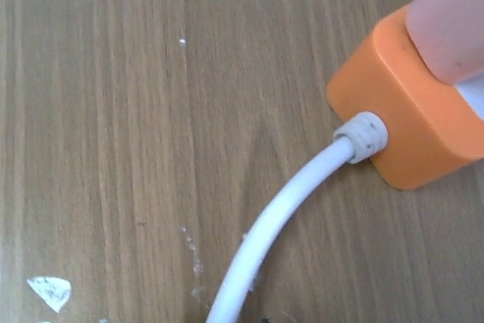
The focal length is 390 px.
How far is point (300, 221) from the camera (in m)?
0.127
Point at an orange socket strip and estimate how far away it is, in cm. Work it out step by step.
Position in the image: (437, 134)
Edge pixels: (351, 57), (475, 160)
Apparent span = sqrt((475 - 351)^2 + (160 - 57)^2) = 161 px
Actual span: about 4.5 cm
Distance from the camera = focal length * actual span / apparent span = 390 * 4.5 / 161 = 10.9 cm
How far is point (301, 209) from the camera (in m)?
0.127
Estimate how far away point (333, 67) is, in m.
0.139
